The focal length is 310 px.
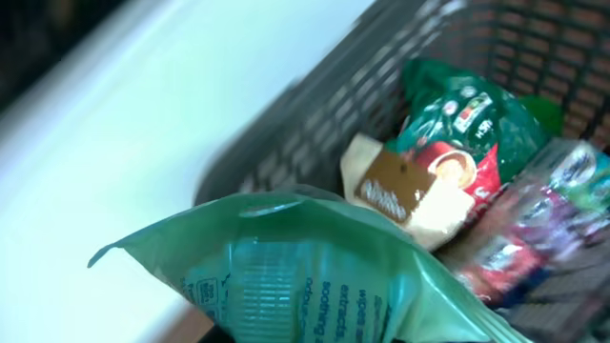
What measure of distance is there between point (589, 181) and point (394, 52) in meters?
0.23

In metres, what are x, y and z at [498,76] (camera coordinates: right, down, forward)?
(0.248, -0.123, 0.396)

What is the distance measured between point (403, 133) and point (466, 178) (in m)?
0.09

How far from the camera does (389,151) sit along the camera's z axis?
0.34 meters

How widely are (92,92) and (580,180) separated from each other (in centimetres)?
42.1

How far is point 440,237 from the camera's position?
0.32 m

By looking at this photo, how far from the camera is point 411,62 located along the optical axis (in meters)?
0.38

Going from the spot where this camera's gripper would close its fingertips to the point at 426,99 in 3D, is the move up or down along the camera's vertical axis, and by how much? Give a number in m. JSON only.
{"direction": "up", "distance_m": 0.114}

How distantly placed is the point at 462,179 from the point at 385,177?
0.09m

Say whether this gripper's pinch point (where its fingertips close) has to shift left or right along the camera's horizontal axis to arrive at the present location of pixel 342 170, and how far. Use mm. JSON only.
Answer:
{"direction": "right", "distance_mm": 42}

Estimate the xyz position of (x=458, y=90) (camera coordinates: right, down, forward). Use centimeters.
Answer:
(16.8, -9.0, 34.0)

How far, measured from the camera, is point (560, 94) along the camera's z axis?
1.157ft

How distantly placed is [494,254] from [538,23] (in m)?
0.24

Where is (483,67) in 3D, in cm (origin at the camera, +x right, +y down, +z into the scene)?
(23.2, -13.8, 40.4)

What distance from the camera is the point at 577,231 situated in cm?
28.1

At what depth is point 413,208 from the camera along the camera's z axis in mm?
326

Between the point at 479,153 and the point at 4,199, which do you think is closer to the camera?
the point at 4,199

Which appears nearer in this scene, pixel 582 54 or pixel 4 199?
pixel 4 199

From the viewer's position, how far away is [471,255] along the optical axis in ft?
1.03

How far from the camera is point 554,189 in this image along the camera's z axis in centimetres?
28.7

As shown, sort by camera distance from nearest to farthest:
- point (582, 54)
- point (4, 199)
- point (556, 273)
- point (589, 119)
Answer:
point (4, 199) < point (556, 273) < point (582, 54) < point (589, 119)

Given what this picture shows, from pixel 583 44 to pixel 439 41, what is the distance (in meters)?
0.14

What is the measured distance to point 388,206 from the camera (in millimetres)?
333

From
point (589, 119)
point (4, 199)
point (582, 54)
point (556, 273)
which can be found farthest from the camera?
point (589, 119)

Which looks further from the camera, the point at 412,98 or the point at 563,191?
the point at 412,98

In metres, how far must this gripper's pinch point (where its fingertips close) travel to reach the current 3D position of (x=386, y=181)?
0.26

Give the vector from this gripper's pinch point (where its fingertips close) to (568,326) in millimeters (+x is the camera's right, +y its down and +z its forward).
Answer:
(192, 79, 129)
